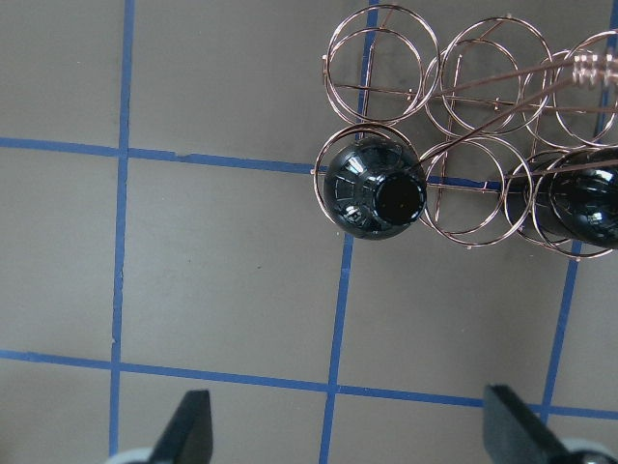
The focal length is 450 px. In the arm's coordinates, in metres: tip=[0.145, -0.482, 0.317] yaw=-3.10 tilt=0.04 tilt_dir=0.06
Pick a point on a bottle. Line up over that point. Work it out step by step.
Bottle: at (377, 190)
Going straight down, the gripper lands at: (335, 258)
Error right in the image ~ 0.018 m
Error up in the image ~ 0.072 m
Image right, in the arm's axes = (cos(yaw), sin(yaw)) = (cos(-3.10), sin(-3.10)) = (-0.999, -0.042)
Image up, in the arm's axes = (-sin(yaw), cos(yaw)) = (0.042, -0.999)
Move = error right * image right + error up * image up = 0.018 * (-0.999, -0.042) + 0.072 * (0.042, -0.999) = (-0.015, -0.073) m
Goal = tip + move = (0.145, -0.482) + (-0.015, -0.073) = (0.130, -0.555) m
Length of the move = sqrt((-0.015)**2 + (-0.073)**2) = 0.075 m
Lined up to begin with (within 0.02 m)? 0.075 >= 0.02, so no
